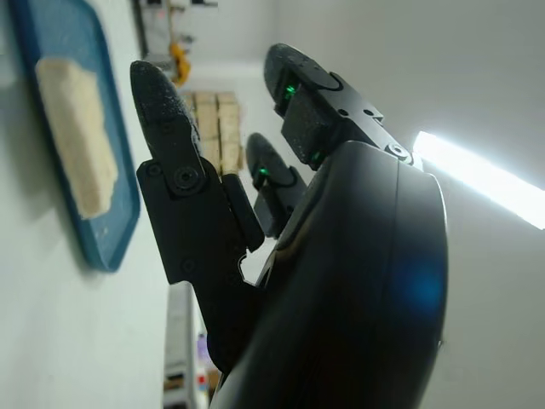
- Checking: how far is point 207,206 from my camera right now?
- Somewhere near 3.0 inches.
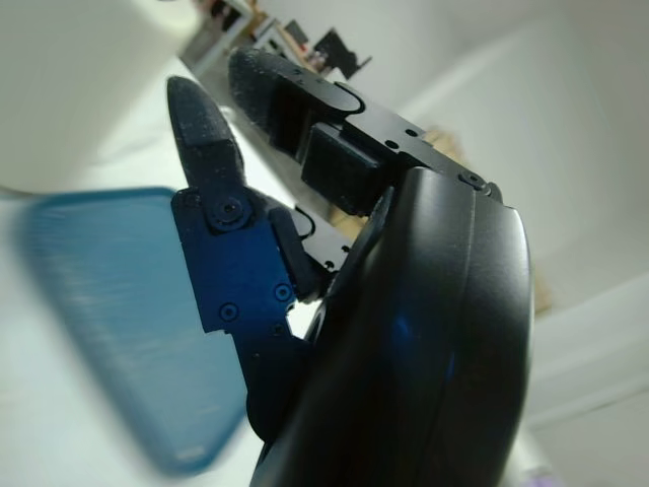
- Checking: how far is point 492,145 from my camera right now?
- Somewhere near 114.4 inches.
